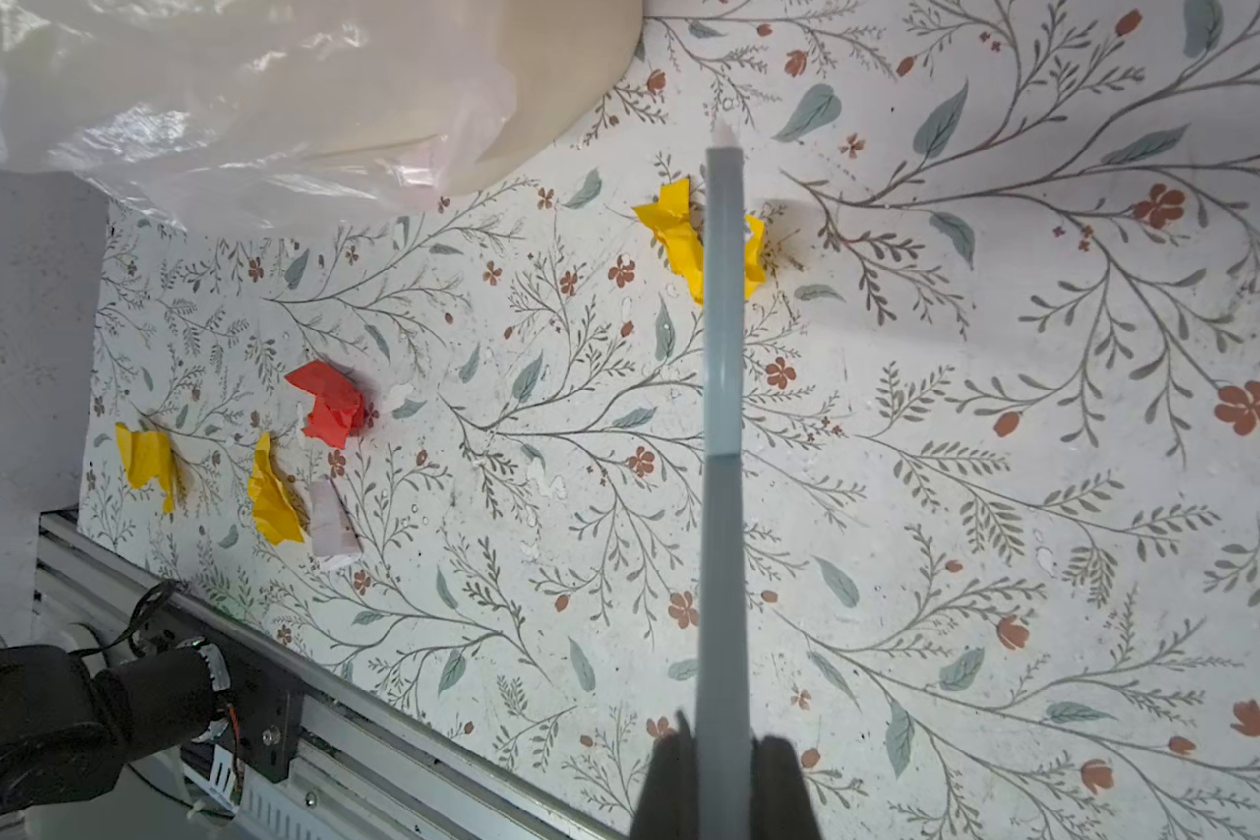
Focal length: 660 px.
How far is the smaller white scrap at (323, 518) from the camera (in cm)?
41.7
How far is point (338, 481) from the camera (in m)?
0.453
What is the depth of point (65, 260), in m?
0.626
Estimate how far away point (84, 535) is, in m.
0.605
